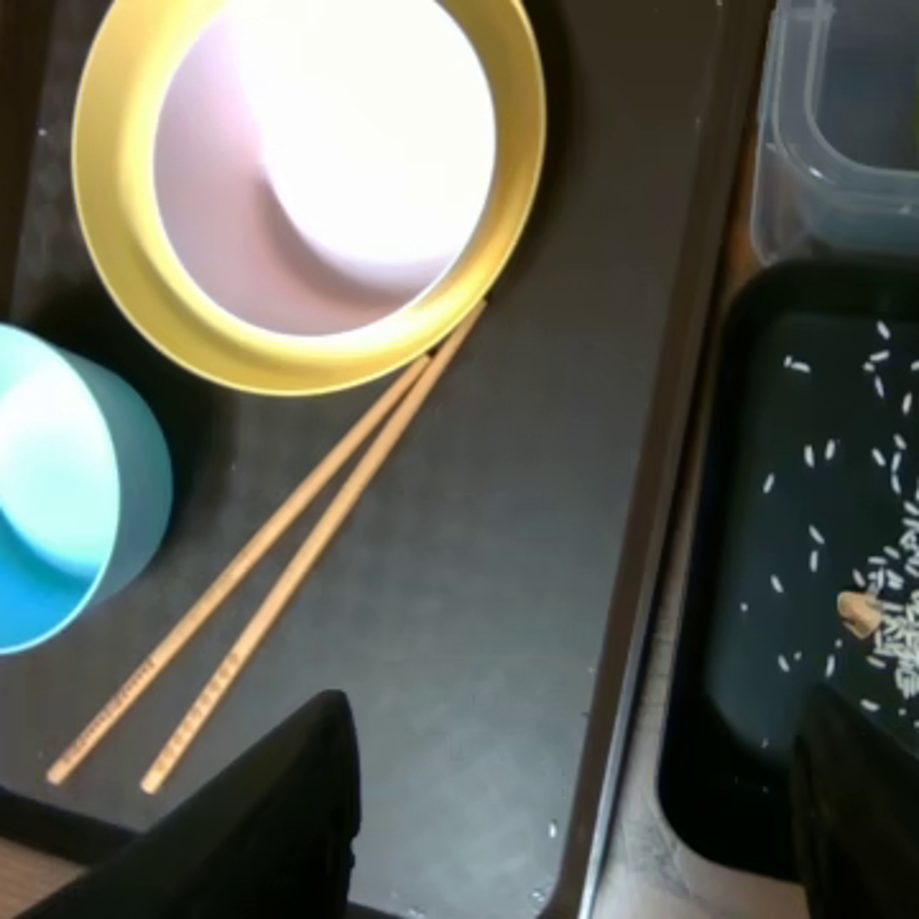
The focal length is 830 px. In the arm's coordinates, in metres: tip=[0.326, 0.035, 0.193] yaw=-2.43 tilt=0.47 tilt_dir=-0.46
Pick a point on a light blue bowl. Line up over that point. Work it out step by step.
Light blue bowl: at (8, 458)
Where the gripper would land: (671, 556)
Gap right in the picture ≈ -0.278 m
Gap up in the picture ≈ 0.033 m
Picture right, in the arm's axes = (cos(yaw), sin(yaw)) = (cos(-2.43), sin(-2.43)) = (-0.757, -0.653)
Picture up, in the arm's axes = (-sin(yaw), cos(yaw)) = (0.653, -0.757)
Move = gap right * picture right + gap up * picture up = -0.278 * (-0.757, -0.653) + 0.033 * (0.653, -0.757) = (0.232, 0.157) m
Target = tip + move = (0.326, 0.035) + (0.232, 0.157) = (0.558, 0.192) m
Length of the move = sqrt(0.232^2 + 0.157^2) = 0.280 m
Already lined up (within 0.02 m)? 0.280 >= 0.02, so no
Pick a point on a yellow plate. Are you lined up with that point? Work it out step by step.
Yellow plate: at (256, 361)
Where the gripper would land: (671, 556)
Gap right in the picture ≈ -0.154 m
Gap up in the picture ≈ 0.071 m
Picture right, in the arm's axes = (cos(yaw), sin(yaw)) = (cos(-2.43), sin(-2.43)) = (-0.757, -0.653)
Picture up, in the arm's axes = (-sin(yaw), cos(yaw)) = (0.653, -0.757)
Move = gap right * picture right + gap up * picture up = -0.154 * (-0.757, -0.653) + 0.071 * (0.653, -0.757) = (0.163, 0.047) m
Target = tip + move = (0.326, 0.035) + (0.163, 0.047) = (0.489, 0.082) m
Length of the move = sqrt(0.163^2 + 0.047^2) = 0.170 m
Lined up (within 0.02 m)? 0.170 >= 0.02, so no
